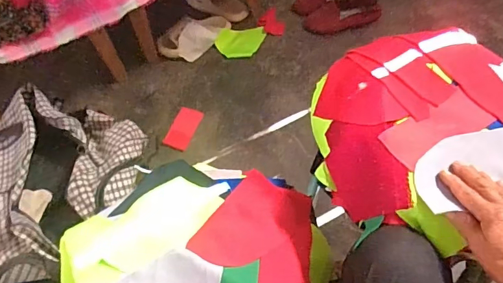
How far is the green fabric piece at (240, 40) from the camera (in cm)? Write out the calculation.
Opposite edges: (214, 42), (264, 40)
True span ~ 15.4 cm
Span in the image = sqrt((264 - 214)**2 + (42 - 40)**2) = 50 px
Focal length ~ 430 px
Depth = focal length * true span / span in the image = 430 * 15.4 / 50 = 132.4 cm
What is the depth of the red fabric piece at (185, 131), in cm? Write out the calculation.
Opposite edges: (194, 109), (173, 148)
True span ~ 12.1 cm
Span in the image = sqrt((194 - 173)**2 + (148 - 109)**2) = 44 px
Depth = focal length * true span / span in the image = 430 * 12.1 / 44 = 118.2 cm
